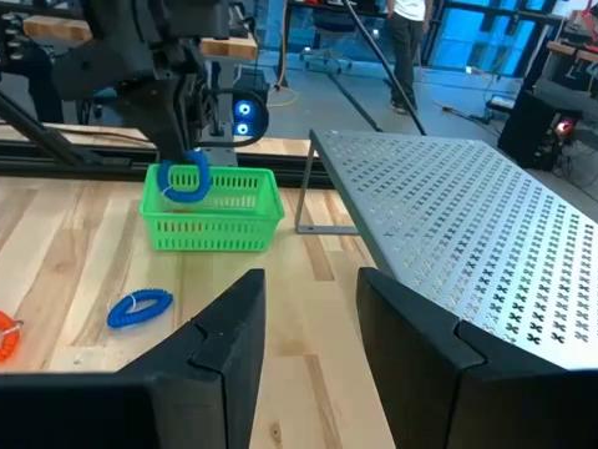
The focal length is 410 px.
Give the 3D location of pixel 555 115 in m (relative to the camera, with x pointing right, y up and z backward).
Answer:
(1.816, 0.775, -2.943)

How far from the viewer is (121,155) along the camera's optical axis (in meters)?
0.575

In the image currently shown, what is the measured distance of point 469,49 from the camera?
456.1 cm

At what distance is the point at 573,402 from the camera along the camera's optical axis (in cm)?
4.0

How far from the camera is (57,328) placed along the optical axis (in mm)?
339

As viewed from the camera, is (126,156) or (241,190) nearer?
(241,190)

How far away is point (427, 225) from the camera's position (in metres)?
0.313

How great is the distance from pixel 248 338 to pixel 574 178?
362.0cm

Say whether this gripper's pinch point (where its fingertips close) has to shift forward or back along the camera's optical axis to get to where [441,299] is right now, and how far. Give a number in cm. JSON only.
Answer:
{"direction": "forward", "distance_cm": 13.3}

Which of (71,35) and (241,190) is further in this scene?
(71,35)

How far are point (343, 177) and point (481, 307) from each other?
0.534 feet

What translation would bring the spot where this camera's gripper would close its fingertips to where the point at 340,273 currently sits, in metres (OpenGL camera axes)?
(0.041, -0.037, -0.353)

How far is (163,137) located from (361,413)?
0.913 feet

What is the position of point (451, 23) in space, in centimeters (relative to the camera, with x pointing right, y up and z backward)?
(166.0, 219.4, -447.3)

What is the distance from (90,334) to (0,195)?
0.885 feet

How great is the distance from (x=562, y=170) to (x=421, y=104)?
1436 mm

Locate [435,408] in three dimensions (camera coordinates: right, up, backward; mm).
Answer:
(22, -30, -66)

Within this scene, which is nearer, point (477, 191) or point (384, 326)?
point (384, 326)

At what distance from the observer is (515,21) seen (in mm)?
4298

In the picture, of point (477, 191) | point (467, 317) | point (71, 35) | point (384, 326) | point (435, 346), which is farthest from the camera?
point (71, 35)

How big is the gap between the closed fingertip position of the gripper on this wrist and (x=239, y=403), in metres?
0.043

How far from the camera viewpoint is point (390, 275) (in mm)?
261

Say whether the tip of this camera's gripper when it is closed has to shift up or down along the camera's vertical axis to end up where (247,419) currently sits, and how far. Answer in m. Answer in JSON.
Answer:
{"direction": "down", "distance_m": 0.020}

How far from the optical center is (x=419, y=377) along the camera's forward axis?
72 mm

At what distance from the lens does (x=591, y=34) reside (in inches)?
125.81

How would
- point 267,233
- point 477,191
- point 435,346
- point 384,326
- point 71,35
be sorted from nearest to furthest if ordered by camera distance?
point 435,346 → point 384,326 → point 477,191 → point 267,233 → point 71,35

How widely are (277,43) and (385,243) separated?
4.384 meters
